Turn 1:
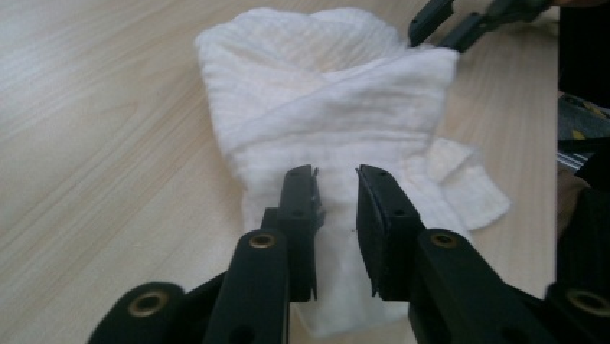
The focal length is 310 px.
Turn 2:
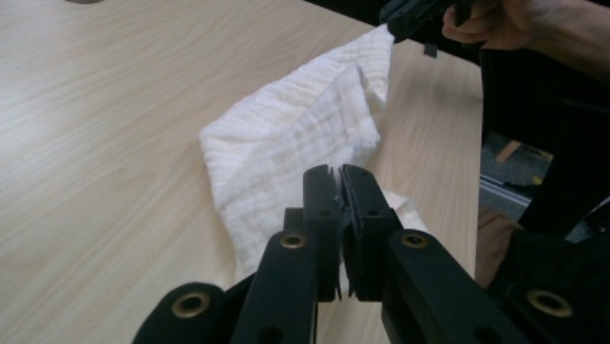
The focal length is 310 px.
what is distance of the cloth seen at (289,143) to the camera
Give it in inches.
6.4
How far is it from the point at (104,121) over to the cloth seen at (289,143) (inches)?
7.3
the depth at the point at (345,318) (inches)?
7.3
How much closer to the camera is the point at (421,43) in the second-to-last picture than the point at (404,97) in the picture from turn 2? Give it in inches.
5.0
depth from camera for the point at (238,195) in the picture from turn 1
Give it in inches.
6.1
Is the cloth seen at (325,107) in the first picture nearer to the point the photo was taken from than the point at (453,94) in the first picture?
Yes
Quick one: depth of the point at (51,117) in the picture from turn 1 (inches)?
6.4
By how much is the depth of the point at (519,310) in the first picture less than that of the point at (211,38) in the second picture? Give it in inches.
13.1
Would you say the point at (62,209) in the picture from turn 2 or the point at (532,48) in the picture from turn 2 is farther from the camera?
point at (532,48) in the picture from turn 2
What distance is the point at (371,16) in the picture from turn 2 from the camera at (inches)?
23.1
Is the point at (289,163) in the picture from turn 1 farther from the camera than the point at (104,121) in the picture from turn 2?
No
